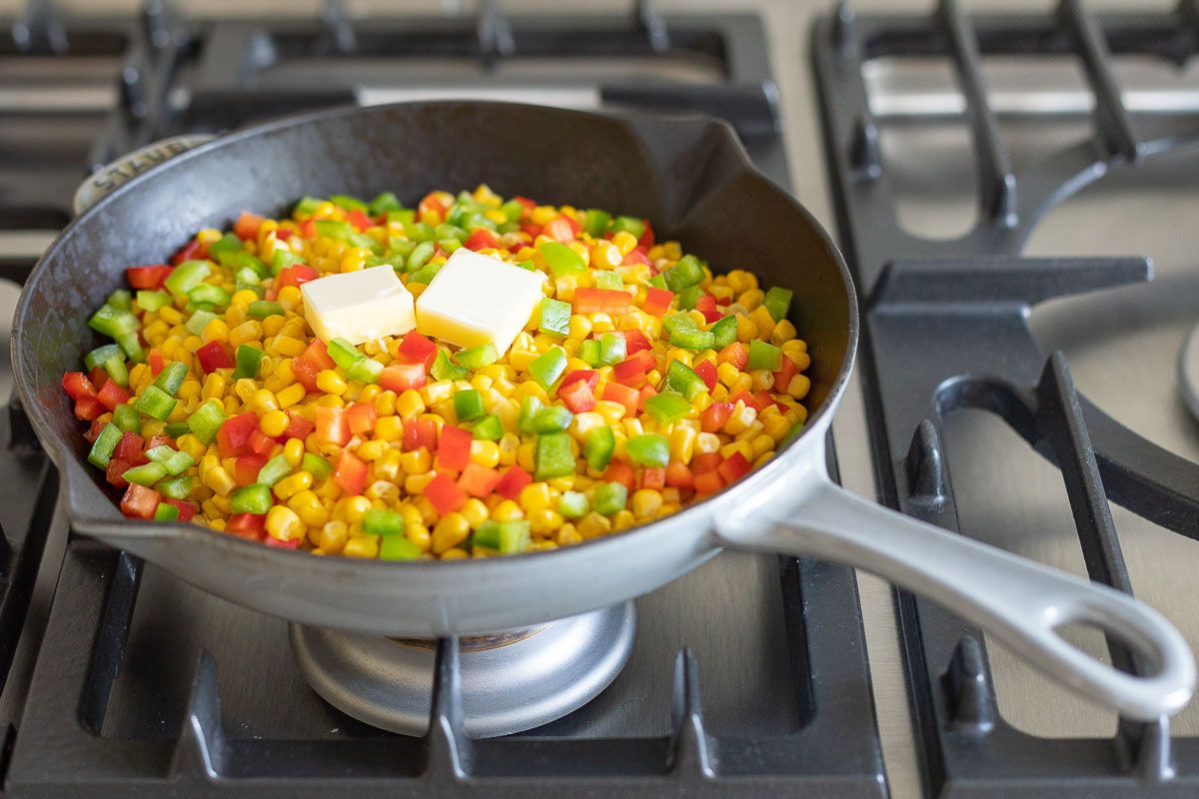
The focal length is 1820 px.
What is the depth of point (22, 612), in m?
0.586
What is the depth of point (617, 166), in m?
0.677
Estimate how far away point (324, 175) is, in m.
0.679
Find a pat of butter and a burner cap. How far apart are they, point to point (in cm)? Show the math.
Pat of butter: at (479, 301), depth ≈ 58.1 cm
Burner cap: at (486, 664), depth ≈ 56.3 cm
Difference in the image plane ≈ 11.3 cm
Depth difference = 58.1 − 56.3 = 1.8 cm
Total distance = √(difference in the image plane² + depth difference²) = √(11.3² + 1.8²) = 11.4 cm
